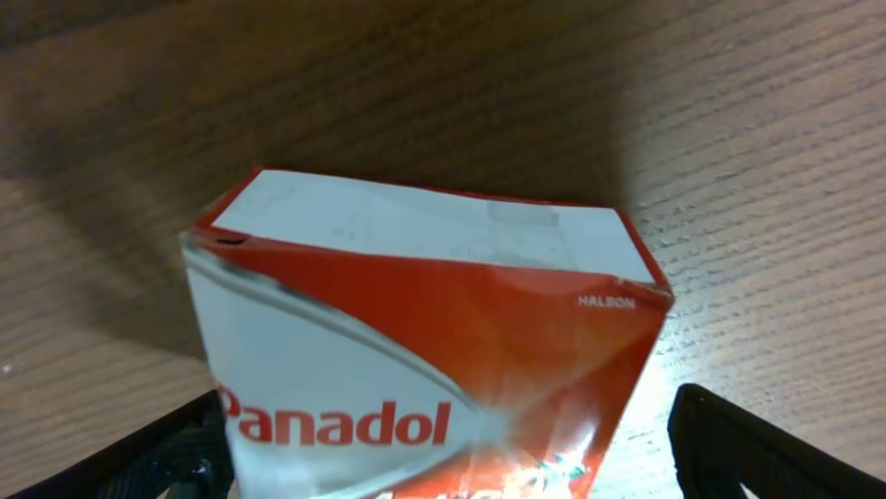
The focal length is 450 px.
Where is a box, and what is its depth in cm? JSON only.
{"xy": [414, 319], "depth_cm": 6.3}
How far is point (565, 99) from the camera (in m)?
0.082
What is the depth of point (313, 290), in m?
0.060
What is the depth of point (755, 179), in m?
0.090
